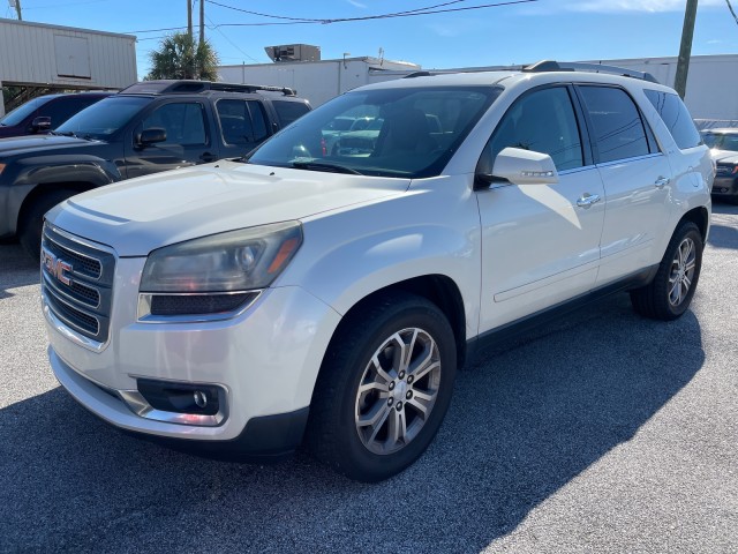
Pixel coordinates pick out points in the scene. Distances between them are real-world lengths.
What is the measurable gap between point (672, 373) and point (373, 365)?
2452mm

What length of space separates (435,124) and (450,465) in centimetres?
176

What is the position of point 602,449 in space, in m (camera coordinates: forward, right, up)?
(3.14, 1.17, -0.86)

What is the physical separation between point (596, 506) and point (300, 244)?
1.68 metres

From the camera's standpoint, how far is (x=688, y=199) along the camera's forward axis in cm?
474

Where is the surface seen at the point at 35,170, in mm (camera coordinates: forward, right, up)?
(5887, -3123, 998)

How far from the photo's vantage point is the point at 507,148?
10.3 ft

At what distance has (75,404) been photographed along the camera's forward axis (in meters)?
3.43

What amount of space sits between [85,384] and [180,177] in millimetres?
1198

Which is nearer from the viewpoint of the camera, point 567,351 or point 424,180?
point 424,180

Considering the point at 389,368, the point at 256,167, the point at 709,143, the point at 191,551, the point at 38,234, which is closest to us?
the point at 191,551

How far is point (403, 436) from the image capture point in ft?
9.43

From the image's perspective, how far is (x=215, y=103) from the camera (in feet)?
24.0

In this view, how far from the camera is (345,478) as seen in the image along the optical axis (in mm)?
2818

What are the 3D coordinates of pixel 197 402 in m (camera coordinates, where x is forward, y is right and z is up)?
(2.36, -0.64, -0.47)

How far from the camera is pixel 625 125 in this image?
4.27 m

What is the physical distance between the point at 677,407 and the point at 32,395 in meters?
3.67

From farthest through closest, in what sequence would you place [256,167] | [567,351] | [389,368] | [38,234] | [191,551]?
1. [38,234]
2. [567,351]
3. [256,167]
4. [389,368]
5. [191,551]

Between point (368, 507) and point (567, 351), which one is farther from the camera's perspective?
point (567, 351)

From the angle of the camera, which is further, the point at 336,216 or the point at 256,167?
the point at 256,167

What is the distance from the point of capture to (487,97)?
11.0 feet

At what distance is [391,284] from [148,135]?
4.66 metres

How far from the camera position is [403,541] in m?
2.44
